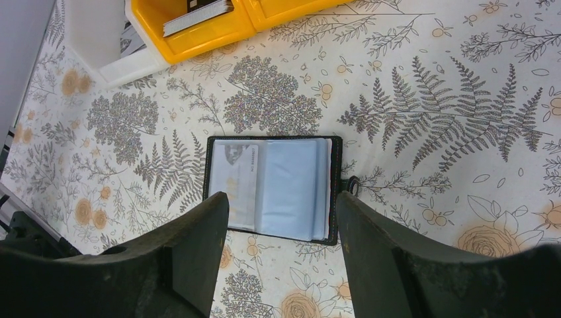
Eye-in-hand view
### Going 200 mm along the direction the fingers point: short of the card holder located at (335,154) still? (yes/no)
no

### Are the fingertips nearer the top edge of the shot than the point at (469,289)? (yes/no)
yes

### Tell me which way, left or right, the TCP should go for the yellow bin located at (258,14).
left

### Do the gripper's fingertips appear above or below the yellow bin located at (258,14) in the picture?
below

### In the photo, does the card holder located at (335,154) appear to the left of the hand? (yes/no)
no

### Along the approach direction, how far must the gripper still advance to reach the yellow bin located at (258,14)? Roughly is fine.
~210 mm

